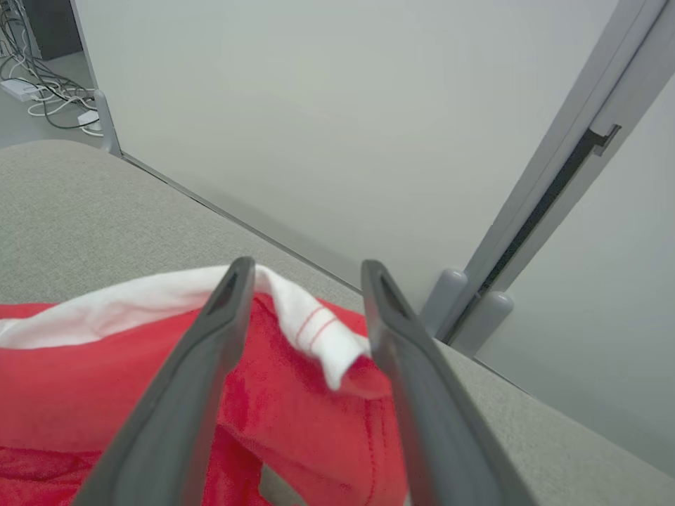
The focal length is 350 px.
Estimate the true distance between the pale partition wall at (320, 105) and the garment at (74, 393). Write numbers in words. forty-eight centimetres
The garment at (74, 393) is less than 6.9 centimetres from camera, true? no
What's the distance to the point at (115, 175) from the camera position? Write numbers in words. forty-two centimetres
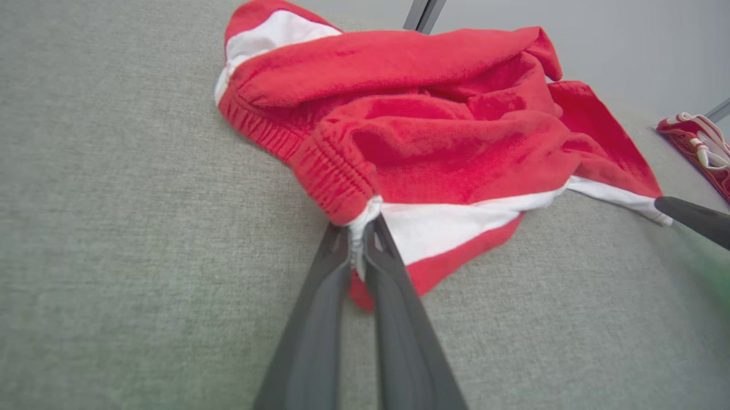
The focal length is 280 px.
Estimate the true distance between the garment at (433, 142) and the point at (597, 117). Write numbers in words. twenty-two centimetres
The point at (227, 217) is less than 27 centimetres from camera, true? yes
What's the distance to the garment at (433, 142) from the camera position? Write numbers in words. twelve centimetres
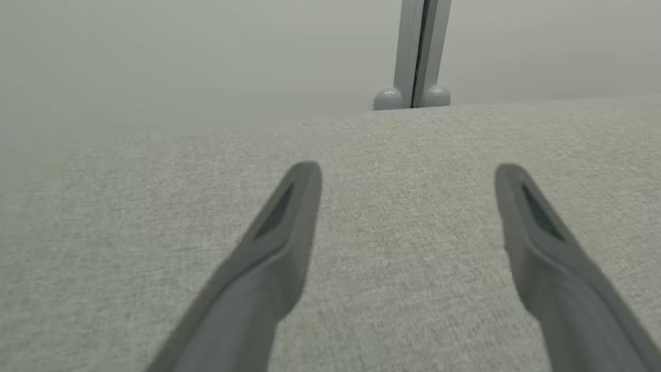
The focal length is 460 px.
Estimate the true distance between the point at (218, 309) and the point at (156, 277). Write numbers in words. twelve centimetres
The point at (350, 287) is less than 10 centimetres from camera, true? no
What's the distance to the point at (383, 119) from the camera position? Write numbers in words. thirty centimetres
